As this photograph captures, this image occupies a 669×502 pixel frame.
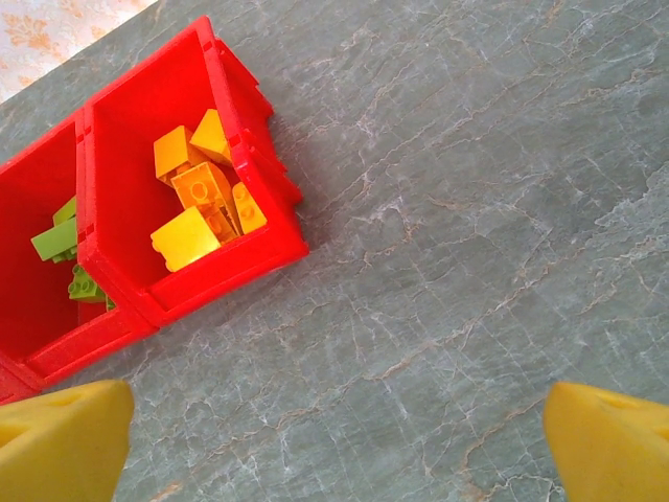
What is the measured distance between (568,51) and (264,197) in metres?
0.20

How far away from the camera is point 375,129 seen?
0.29m

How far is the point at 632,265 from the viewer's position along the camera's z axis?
0.20 m

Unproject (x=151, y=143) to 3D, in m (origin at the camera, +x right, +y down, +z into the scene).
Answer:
(-0.159, -0.088, 0.344)

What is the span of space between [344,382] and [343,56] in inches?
9.69

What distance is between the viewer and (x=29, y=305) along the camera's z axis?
32.5cm

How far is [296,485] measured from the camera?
0.765ft

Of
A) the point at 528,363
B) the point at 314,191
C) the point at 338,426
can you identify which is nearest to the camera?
the point at 528,363

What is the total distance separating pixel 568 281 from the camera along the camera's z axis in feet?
0.69

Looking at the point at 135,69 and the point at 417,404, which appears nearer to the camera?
the point at 417,404

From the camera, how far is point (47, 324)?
33.0 centimetres

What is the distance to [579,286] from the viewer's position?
20.6 cm

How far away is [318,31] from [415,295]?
0.24 meters

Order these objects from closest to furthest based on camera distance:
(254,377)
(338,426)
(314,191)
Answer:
(338,426) < (254,377) < (314,191)

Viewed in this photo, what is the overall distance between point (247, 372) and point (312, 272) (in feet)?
0.26

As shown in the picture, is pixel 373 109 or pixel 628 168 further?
pixel 373 109

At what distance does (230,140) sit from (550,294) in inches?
7.57

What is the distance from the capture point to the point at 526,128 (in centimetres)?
24.4

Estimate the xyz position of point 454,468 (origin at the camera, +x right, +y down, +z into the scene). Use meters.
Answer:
(0.058, 0.111, 0.204)

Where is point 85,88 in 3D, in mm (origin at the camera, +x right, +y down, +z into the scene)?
(-303, -190, 483)

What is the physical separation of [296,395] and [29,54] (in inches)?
23.56

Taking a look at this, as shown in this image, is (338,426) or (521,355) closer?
(521,355)

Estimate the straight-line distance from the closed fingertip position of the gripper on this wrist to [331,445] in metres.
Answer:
0.16

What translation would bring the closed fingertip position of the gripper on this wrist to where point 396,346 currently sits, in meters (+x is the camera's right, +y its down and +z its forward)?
(0.033, 0.022, 0.141)

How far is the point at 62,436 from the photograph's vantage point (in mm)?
71

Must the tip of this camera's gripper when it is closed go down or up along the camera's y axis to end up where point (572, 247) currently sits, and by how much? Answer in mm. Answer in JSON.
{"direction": "up", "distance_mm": 35}

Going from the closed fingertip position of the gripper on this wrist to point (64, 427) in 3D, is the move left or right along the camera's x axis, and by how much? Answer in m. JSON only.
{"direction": "left", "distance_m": 0.049}
